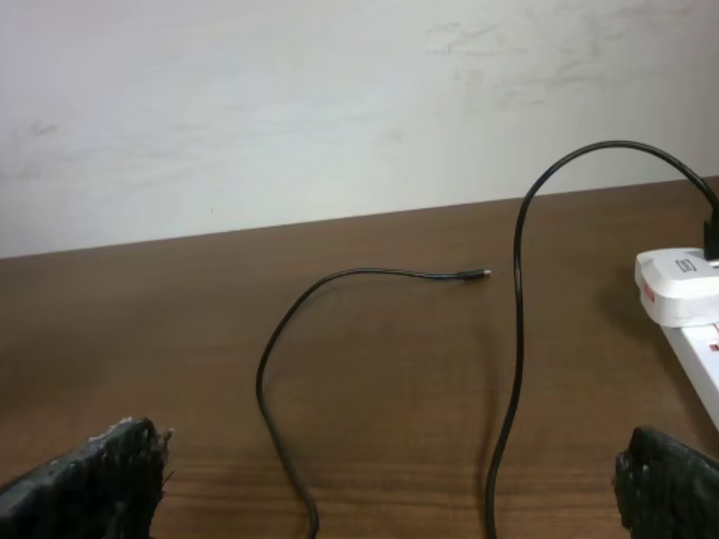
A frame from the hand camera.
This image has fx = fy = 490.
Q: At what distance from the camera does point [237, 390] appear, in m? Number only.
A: 0.388
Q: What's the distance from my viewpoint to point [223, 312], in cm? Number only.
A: 49.9
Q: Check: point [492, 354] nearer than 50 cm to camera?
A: yes
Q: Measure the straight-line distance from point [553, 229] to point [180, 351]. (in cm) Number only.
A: 39.1
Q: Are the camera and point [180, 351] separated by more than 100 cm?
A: no
